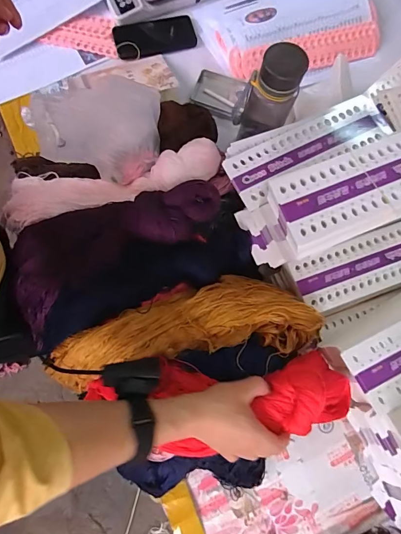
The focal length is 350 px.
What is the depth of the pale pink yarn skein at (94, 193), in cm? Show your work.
Opposite edges: (4, 208), (218, 150)
Actual size: about 35.7 cm
Size in pixels = sqrt((218 - 4)^2 + (208 - 150)^2) = 222 px
Distance from the camera = focal length * actual size / size in pixels = 350 * 35.7 / 222 = 56.3 cm
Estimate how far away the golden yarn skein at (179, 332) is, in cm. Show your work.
Opposite edges: (45, 365), (321, 314)
Actual size: about 40.6 cm
Size in pixels = sqrt((321 - 45)^2 + (365 - 314)^2) = 281 px
Distance from the camera = focal length * actual size / size in pixels = 350 * 40.6 / 281 = 50.6 cm
